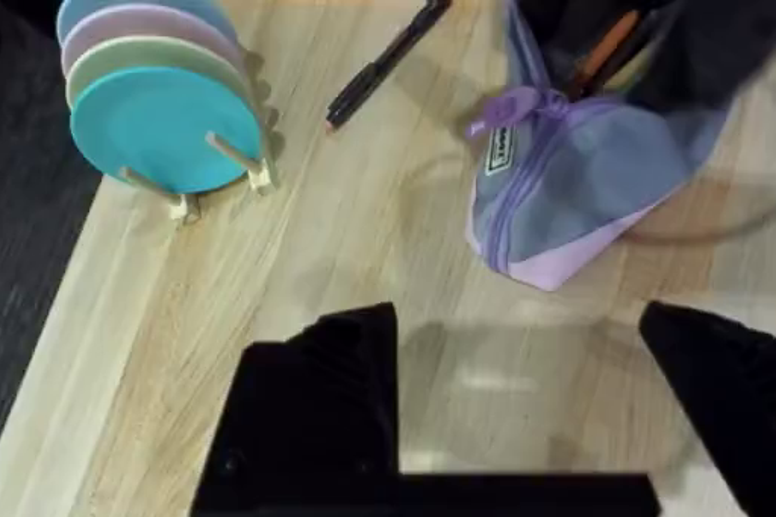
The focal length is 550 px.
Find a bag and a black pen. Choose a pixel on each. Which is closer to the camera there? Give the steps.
Bag: pixel (591, 158), depth ≈ 26.9 cm
Black pen: pixel (373, 75), depth ≈ 40.1 cm
Comparison: 26.9 < 40.1
Closer to the camera: bag
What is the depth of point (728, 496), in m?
0.297
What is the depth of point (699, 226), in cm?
32.8
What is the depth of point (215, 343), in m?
0.397
